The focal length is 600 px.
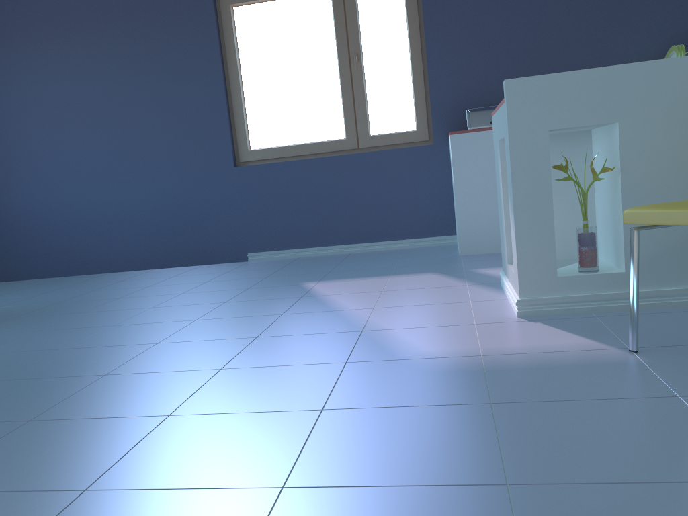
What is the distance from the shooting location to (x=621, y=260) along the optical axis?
201 cm

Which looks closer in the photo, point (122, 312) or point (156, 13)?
point (122, 312)

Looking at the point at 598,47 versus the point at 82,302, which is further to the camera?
the point at 598,47

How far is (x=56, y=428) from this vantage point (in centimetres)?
147

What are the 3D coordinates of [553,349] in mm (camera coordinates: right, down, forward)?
(585, 256, 1666)

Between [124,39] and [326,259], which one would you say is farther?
[124,39]

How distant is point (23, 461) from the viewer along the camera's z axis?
1.29 m

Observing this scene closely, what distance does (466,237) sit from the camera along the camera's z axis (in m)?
3.63

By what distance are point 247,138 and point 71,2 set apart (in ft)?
5.46

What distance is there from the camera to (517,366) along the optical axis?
156 centimetres

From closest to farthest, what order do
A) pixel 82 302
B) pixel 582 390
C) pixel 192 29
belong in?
pixel 582 390
pixel 82 302
pixel 192 29

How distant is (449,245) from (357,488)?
10.8ft

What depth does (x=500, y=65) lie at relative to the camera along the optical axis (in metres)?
4.02

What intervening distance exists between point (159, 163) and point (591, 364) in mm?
3757

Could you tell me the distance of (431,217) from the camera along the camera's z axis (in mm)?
4242

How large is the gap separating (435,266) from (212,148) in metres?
2.03

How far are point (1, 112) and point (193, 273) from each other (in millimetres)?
2114

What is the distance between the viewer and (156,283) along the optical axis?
386cm

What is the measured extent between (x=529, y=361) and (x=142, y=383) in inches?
43.4

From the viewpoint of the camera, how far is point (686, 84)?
73.8 inches

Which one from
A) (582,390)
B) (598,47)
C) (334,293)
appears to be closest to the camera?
(582,390)

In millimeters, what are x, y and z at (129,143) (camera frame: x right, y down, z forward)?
(-1634, -872, 4534)

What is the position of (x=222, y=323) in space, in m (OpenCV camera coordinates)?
(-0.50, 0.27, 2.45)
